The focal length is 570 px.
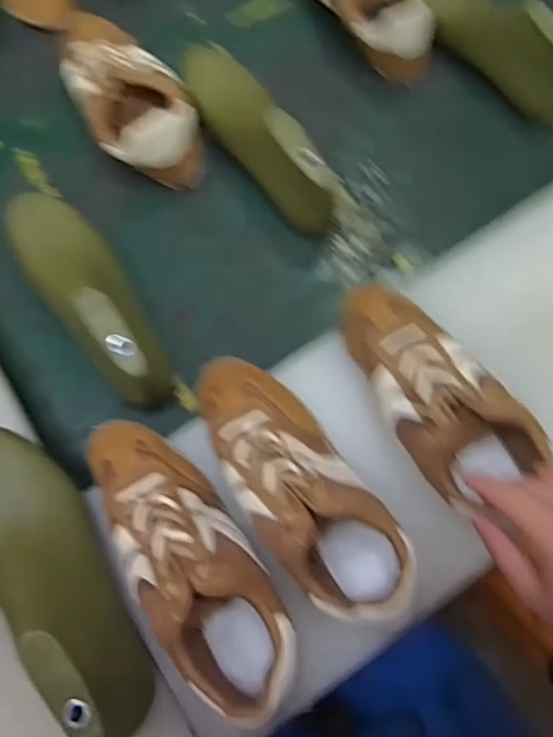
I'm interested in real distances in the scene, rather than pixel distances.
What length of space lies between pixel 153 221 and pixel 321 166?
8.24 inches

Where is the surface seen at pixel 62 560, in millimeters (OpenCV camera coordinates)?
(-164, 147, 441)

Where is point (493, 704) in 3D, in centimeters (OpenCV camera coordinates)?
(18.8, 29.1, 50.3)

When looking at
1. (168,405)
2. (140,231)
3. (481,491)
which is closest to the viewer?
(481,491)

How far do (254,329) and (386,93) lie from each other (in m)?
0.353

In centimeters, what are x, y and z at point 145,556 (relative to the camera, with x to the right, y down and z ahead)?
(-9.8, 14.1, 43.3)

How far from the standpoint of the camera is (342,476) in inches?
19.01

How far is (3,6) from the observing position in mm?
700

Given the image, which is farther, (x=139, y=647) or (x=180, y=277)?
(x=180, y=277)

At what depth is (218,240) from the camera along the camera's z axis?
63.8 centimetres

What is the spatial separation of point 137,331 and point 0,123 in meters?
0.338

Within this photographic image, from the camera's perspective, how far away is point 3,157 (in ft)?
2.198

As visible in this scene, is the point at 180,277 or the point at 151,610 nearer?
the point at 151,610

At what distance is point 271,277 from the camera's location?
2.014 ft

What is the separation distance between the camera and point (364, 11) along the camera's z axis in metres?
0.647

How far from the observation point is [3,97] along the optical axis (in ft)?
2.253

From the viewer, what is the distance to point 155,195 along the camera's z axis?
65.8 centimetres

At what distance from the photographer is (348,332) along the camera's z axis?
0.525m

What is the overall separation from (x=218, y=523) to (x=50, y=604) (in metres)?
0.133

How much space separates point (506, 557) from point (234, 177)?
0.480 m

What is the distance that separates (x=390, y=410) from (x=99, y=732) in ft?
1.030

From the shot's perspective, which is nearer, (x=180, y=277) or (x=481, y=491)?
(x=481, y=491)

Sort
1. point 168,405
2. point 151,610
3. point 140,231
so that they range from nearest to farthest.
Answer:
point 151,610 → point 168,405 → point 140,231
